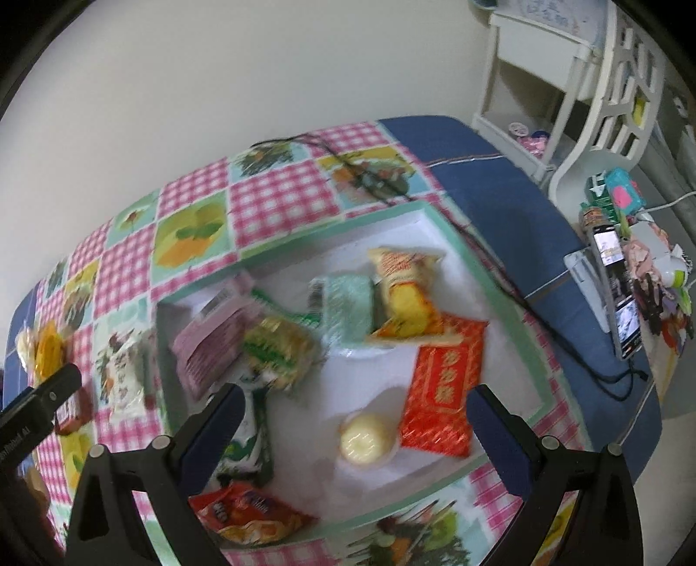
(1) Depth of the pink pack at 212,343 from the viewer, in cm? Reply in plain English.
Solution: Looks like 18.4 centimeters.
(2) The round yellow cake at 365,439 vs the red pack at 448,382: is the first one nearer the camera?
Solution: Yes.
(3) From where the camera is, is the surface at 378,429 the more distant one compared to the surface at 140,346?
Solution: No.
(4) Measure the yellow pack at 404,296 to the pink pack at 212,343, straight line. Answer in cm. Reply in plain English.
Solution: Just about 14.7 centimeters.
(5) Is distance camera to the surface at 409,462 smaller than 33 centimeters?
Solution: Yes.
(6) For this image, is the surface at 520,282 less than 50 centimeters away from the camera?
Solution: Yes.
